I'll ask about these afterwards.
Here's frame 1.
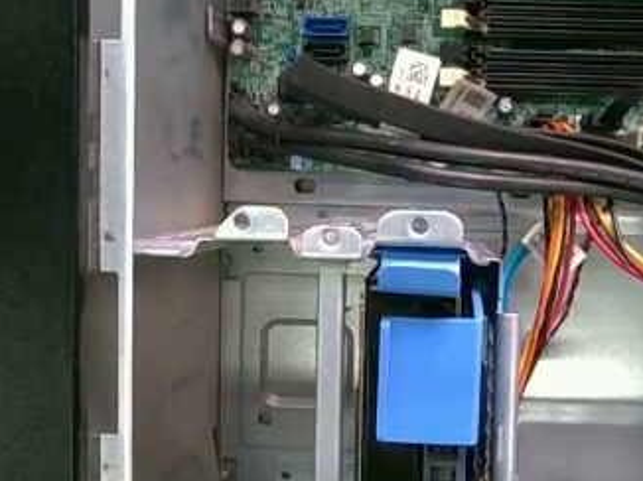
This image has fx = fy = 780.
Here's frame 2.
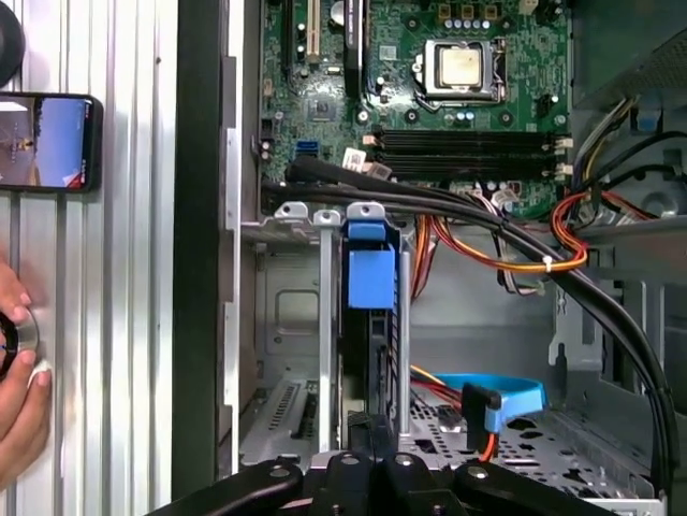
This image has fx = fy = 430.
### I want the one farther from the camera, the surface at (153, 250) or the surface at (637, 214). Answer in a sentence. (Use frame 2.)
Measured from the camera, the farther of the surface at (153, 250) and the surface at (637, 214) is the surface at (153, 250).

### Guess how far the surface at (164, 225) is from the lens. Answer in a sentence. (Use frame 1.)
The camera depth at the surface at (164, 225) is 0.256 m.

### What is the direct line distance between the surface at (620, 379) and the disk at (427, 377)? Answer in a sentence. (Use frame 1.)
The actual distance between the surface at (620, 379) and the disk at (427, 377) is close to 0.181 m.

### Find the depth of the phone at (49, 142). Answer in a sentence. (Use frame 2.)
The camera is separated from the phone at (49, 142) by 0.345 m.

